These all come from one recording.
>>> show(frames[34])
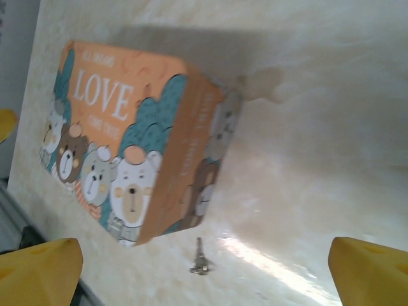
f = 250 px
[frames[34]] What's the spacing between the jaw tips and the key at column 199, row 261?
13.7 cm
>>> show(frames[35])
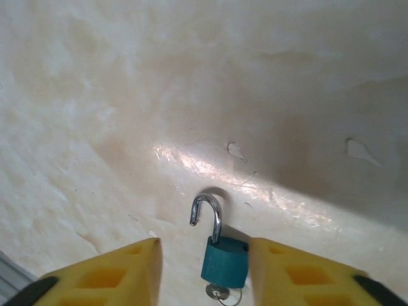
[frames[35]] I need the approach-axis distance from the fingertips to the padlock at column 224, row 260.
2.4 cm
